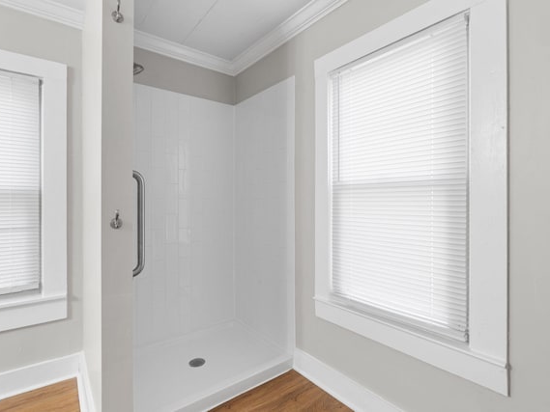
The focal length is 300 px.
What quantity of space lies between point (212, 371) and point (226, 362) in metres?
0.15

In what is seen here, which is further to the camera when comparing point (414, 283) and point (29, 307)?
point (29, 307)

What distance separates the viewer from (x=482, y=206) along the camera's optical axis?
1247mm

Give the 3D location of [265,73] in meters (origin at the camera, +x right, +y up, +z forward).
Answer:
(-0.08, 1.08, 2.45)

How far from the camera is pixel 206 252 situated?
267 centimetres

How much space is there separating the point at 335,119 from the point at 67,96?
69.3 inches

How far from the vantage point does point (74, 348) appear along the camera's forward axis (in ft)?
6.50

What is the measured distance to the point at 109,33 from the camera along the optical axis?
122 centimetres

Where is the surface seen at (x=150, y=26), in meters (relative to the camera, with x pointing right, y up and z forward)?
(-0.91, 1.31, 2.16)

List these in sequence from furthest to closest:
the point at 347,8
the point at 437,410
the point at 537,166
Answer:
1. the point at 347,8
2. the point at 437,410
3. the point at 537,166

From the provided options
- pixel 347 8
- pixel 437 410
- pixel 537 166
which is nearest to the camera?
pixel 537 166

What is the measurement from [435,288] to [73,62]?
2548mm

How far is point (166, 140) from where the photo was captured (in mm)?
2460

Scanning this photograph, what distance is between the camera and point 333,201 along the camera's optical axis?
188cm

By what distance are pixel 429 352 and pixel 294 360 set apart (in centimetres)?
100

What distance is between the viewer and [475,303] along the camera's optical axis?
126 centimetres

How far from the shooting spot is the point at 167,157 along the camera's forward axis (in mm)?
2464

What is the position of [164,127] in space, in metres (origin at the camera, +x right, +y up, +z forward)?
(-0.91, 0.64, 2.45)

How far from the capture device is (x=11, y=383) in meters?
1.75

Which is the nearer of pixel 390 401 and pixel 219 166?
pixel 390 401

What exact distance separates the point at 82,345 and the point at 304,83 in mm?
2340

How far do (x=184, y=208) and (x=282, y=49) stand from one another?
4.88 ft
